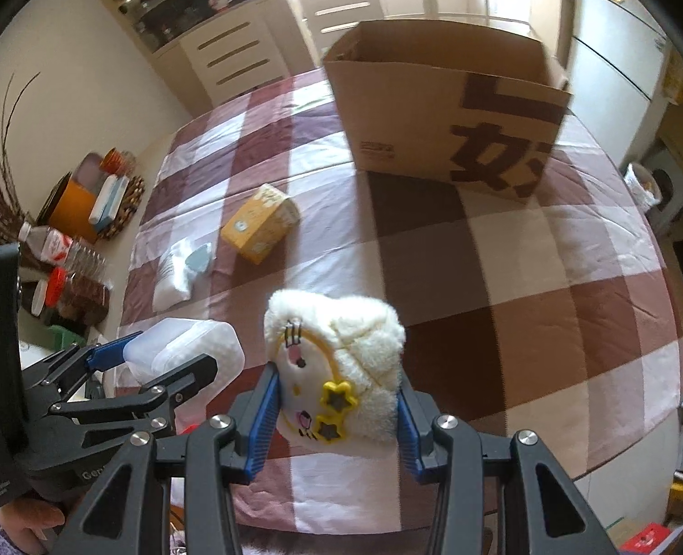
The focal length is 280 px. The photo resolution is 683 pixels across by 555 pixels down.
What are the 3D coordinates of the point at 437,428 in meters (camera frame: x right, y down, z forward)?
(0.028, 0.043, 0.069)

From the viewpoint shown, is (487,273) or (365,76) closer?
(365,76)

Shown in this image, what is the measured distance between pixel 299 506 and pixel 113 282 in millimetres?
476

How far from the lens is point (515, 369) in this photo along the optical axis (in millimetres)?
218

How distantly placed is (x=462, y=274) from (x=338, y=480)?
0.780 ft

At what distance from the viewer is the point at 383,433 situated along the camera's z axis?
0.088 m

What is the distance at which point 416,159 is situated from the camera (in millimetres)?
285

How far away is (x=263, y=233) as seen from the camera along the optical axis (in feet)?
0.972

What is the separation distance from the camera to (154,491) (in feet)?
0.145

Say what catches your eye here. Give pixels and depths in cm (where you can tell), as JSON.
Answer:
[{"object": "cream plush toy", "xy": [338, 365], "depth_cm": 8.7}, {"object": "orange holder", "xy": [72, 206]}]

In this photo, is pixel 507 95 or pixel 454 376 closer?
pixel 507 95

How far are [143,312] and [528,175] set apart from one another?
53.2cm

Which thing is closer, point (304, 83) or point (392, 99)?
point (392, 99)

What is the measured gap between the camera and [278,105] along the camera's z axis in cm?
46.0

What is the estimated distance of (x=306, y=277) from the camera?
30.0 centimetres

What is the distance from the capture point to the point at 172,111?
962 mm

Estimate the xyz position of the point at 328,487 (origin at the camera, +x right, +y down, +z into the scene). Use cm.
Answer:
(-1.1, 20.0, 21.0)

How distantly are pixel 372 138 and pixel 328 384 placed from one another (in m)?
0.275
